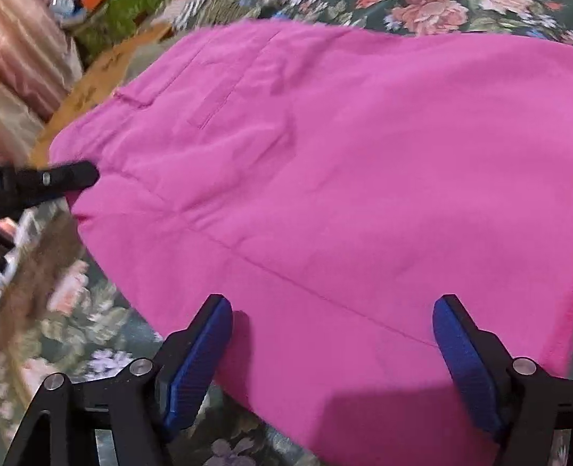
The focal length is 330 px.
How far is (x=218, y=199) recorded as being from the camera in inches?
6.49

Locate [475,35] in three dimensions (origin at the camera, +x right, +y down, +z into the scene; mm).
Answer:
(121, -132, 162)

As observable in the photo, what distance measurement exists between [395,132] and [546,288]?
10.2 cm

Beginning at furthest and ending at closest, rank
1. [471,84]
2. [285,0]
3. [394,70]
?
[285,0] > [394,70] > [471,84]

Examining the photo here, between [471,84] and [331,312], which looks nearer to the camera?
[331,312]

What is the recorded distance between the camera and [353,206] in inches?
5.53

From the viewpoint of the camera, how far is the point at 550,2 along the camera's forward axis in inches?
6.76

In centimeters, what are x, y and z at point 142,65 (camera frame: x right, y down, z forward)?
(-26.1, -28.4, 48.3)

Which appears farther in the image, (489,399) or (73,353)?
(73,353)

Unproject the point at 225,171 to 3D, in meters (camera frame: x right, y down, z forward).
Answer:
(-0.032, -0.032, 0.168)

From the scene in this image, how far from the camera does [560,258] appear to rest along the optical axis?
0.099 m

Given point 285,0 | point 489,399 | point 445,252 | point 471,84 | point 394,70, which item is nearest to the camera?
point 489,399

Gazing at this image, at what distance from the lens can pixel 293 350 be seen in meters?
0.117

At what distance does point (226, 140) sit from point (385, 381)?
14.7cm

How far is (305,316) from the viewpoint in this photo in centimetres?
12.3

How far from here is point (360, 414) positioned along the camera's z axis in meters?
0.099

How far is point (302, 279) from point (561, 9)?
322mm

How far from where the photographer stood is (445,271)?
0.115 m

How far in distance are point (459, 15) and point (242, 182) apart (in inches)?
8.99

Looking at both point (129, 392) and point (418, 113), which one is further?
point (418, 113)

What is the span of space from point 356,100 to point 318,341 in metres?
0.129

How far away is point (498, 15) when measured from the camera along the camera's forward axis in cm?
18.5

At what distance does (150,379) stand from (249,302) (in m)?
0.061
